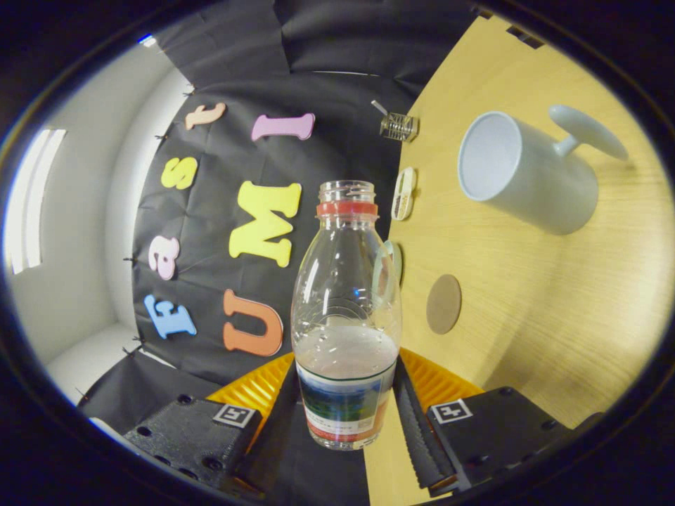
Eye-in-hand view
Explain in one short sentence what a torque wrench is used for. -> It tightens bolts or nuts to a specific torque.
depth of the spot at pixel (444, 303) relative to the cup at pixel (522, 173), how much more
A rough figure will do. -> Approximately 26 cm.
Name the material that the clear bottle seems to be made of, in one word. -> Plastic
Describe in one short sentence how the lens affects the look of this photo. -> The view is a wide fisheye with curved distortion and dark edges.
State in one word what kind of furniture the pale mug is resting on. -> Table
